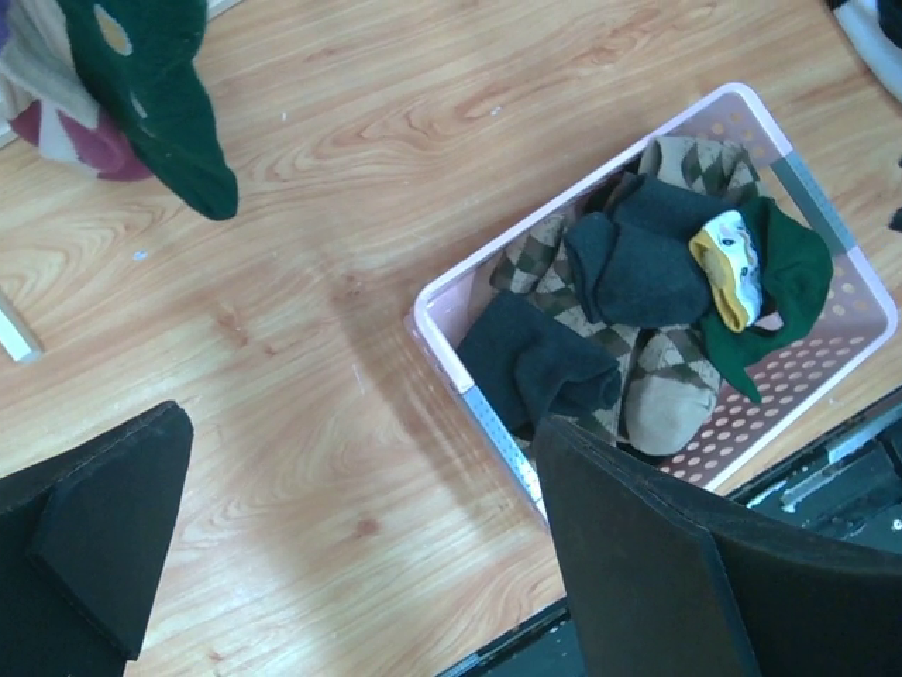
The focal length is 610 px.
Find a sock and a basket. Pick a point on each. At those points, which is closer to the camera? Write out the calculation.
Sock: pixel (722, 250), depth ≈ 37.6 cm
Basket: pixel (797, 374), depth ≈ 43.2 cm
Compare the depths: 37.6 < 43.2
Answer: sock
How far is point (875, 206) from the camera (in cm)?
52.8
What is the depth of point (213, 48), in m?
0.445
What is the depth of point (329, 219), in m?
0.446
